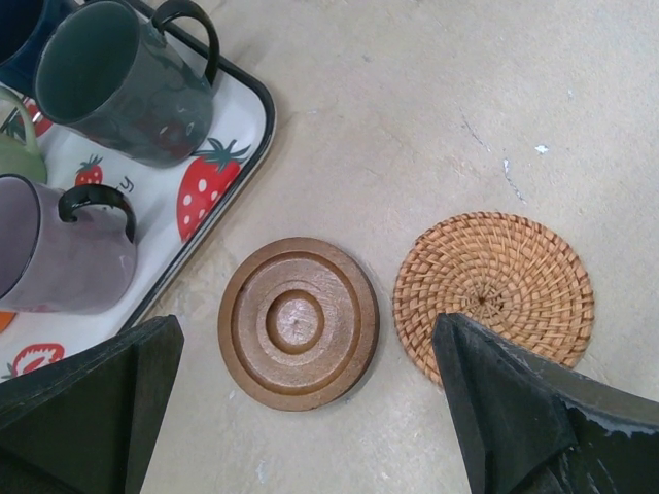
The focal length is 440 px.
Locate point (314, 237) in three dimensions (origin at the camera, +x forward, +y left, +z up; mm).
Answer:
(300, 10, 7)

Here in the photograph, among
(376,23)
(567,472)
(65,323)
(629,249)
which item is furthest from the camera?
(65,323)

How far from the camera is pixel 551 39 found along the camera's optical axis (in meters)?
0.272

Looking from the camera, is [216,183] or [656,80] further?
[216,183]

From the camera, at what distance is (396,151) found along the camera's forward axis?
29.2cm

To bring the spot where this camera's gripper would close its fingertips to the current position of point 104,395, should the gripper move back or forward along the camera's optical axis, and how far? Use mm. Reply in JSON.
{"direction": "back", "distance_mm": 48}

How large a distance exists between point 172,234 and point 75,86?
12.3 cm

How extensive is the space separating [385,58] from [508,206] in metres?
0.137

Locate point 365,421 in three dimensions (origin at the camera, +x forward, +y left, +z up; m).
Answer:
(0.262, -0.021, -0.104)

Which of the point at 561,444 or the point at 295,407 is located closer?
the point at 561,444

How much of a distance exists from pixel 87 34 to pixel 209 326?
0.220 metres

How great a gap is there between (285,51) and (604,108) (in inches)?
8.83

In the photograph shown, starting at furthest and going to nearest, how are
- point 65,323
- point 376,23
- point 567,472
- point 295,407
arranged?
1. point 65,323
2. point 376,23
3. point 295,407
4. point 567,472

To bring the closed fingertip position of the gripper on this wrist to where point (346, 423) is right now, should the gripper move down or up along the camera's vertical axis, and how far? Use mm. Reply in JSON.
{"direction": "down", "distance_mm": 80}

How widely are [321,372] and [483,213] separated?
0.444ft

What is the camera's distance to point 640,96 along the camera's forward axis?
0.247 meters

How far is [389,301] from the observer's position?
273 mm

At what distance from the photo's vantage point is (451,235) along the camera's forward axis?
0.861ft

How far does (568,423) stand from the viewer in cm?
7.1

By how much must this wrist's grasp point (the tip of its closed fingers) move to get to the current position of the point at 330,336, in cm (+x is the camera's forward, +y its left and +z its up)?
(12.6, -0.7, -2.9)

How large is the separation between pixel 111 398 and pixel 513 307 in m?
0.206

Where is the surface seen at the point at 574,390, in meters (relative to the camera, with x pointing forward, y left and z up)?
(0.082, -0.046, -0.027)

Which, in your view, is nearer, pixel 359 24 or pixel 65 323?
pixel 359 24

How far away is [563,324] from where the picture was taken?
9.14 inches

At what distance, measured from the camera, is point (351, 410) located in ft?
0.873

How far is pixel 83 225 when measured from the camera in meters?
0.292

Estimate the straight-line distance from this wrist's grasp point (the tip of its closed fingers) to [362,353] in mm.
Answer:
122
